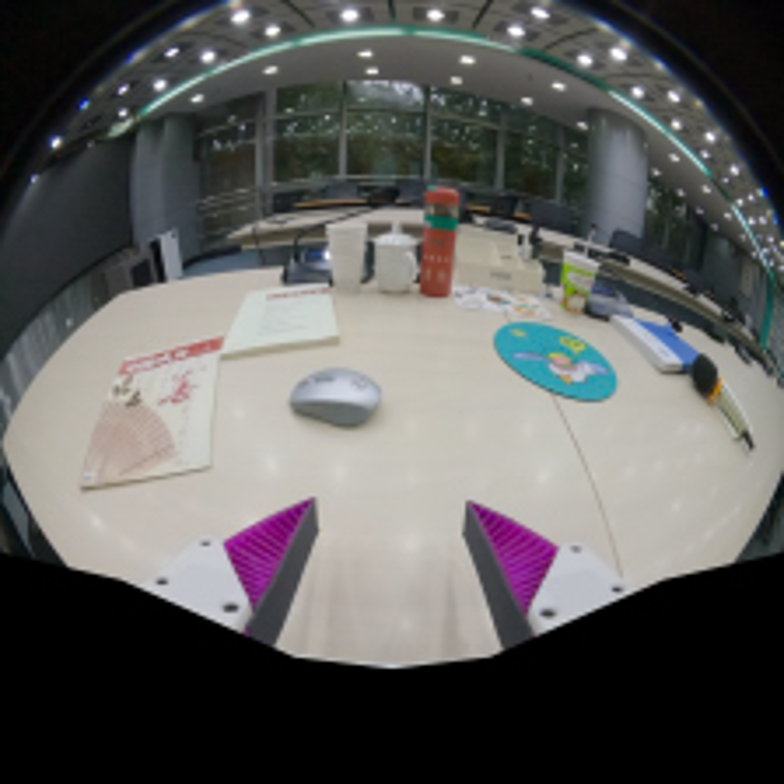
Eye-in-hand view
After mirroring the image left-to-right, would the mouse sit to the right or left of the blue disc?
right
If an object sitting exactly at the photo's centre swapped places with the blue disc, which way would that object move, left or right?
right
